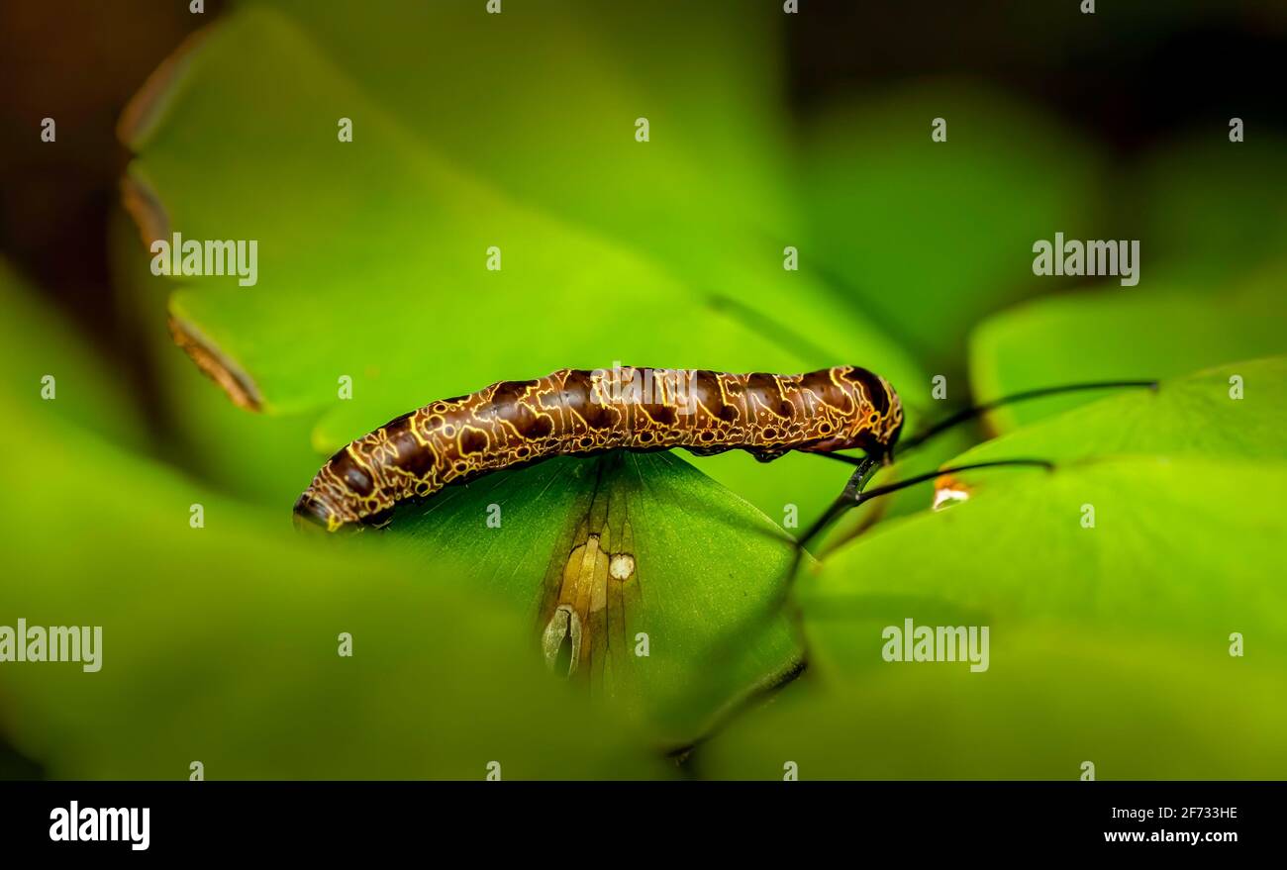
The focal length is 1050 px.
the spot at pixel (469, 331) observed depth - 62 millimeters.
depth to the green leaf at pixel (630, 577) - 56 millimeters.
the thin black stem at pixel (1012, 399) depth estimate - 62 millimeters.
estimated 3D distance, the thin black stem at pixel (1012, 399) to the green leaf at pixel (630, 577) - 25 millimeters.
